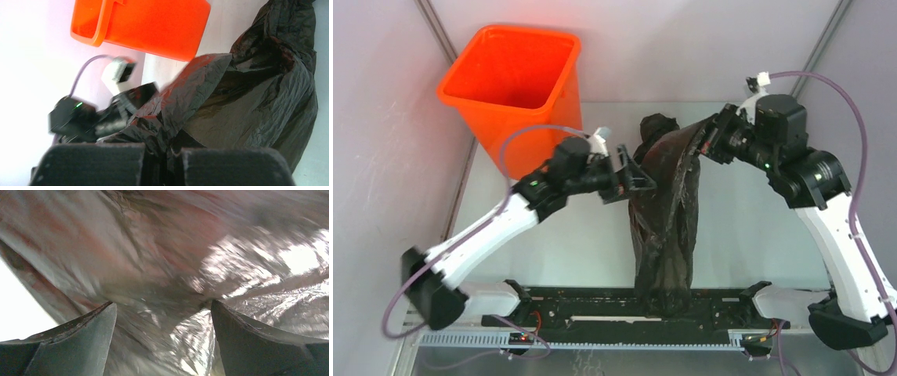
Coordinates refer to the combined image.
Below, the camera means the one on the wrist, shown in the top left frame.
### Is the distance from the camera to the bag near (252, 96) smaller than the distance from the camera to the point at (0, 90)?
yep

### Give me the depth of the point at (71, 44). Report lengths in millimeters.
707

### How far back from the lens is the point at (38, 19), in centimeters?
62.0

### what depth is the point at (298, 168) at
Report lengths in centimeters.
39.0

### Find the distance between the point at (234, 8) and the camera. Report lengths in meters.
0.545

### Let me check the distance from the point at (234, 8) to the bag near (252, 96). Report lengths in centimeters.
37.0

